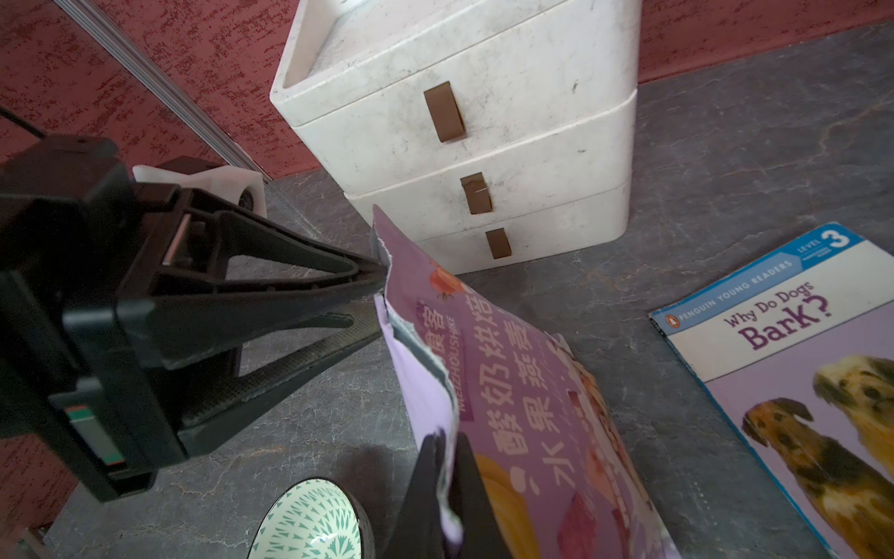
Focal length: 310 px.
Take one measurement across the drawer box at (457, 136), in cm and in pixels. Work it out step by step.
True size ~ 27.6 cm
Edges: (298, 136), (633, 136)
Size in pixels = 633 - 298 = 335 px
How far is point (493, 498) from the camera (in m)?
0.091
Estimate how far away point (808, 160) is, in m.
0.306
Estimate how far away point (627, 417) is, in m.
0.261
